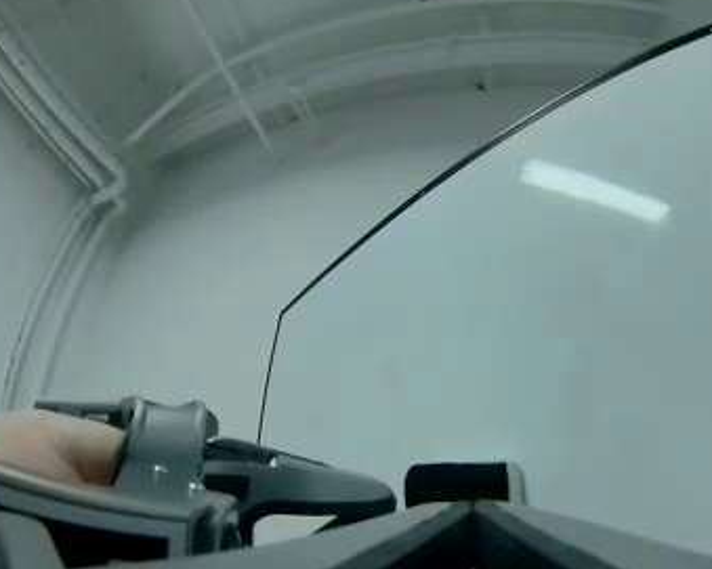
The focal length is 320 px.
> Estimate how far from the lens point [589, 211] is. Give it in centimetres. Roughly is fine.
~24 cm.
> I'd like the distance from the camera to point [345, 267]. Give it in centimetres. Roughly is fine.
~68 cm.
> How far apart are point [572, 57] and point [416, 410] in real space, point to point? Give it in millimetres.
~2229 mm.
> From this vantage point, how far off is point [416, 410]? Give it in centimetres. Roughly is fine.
~33 cm.
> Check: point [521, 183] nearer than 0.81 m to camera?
Yes.
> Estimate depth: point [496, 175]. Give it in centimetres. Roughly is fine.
~38 cm.
